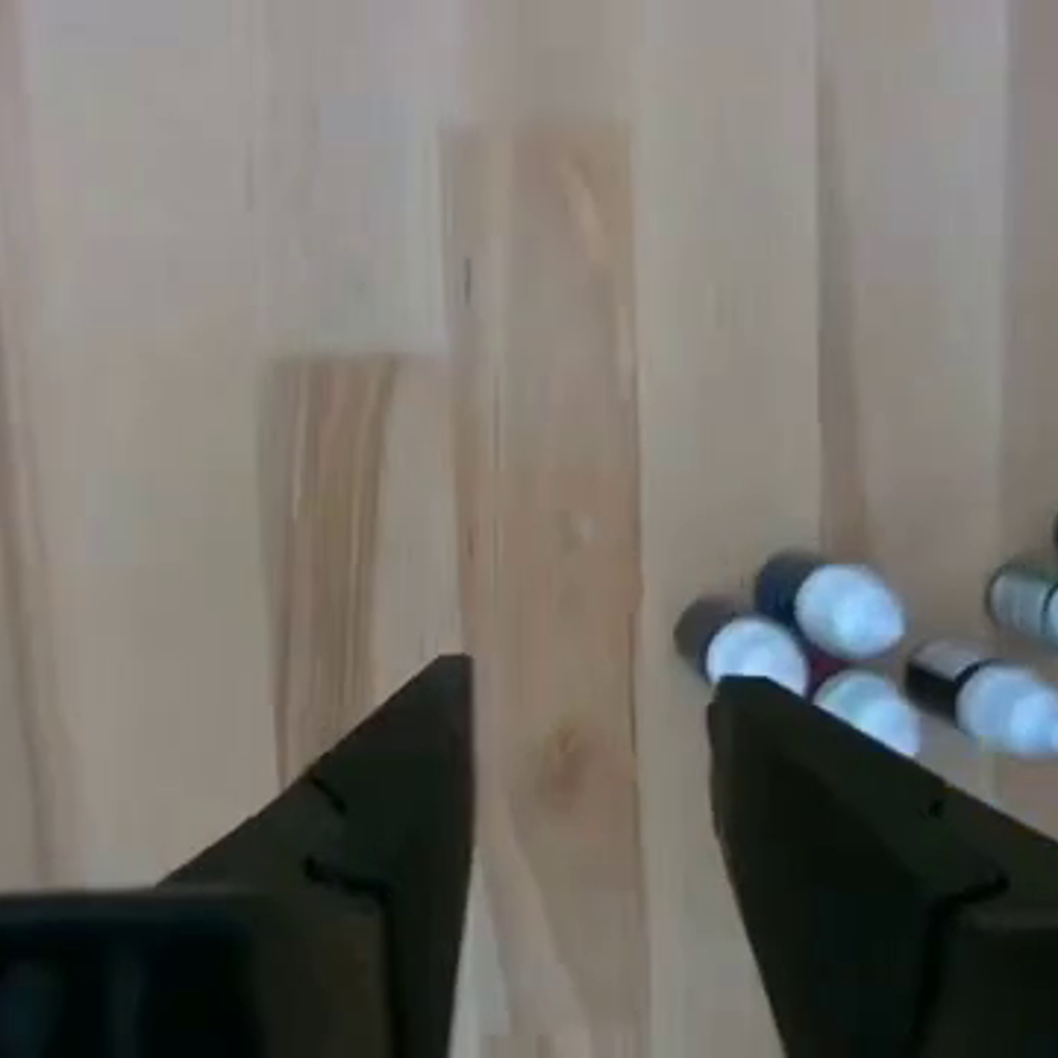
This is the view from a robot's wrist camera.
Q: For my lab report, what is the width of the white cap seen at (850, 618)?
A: Just about 21 mm.
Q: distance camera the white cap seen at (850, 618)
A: Roughly 189 mm.
